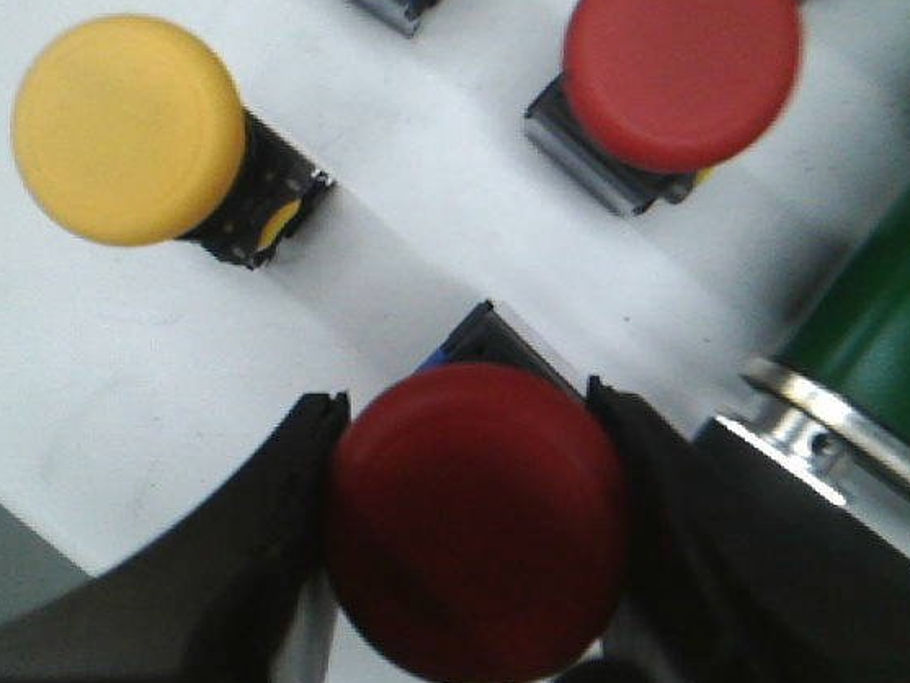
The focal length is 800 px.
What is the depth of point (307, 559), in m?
0.092
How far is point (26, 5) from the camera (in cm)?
21.1
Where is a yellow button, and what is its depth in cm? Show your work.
Position in the image: (129, 115)
Opposite edges: (13, 129), (244, 129)
Apparent span = 244 - 13 = 231 px
Actual span ≈ 3.7 cm
Distance from the camera = focal length × actual span / apparent span = 800 × 3.7 / 231 = 12.8 cm
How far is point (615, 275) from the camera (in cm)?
20.4
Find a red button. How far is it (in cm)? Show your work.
Position in the image: (682, 44)
Opposite edges: (564, 51), (799, 51)
Apparent span = 799 - 564 = 235 px
Actual span ≈ 3.7 cm
Distance from the camera = focal length × actual span / apparent span = 800 × 3.7 / 235 = 12.6 cm
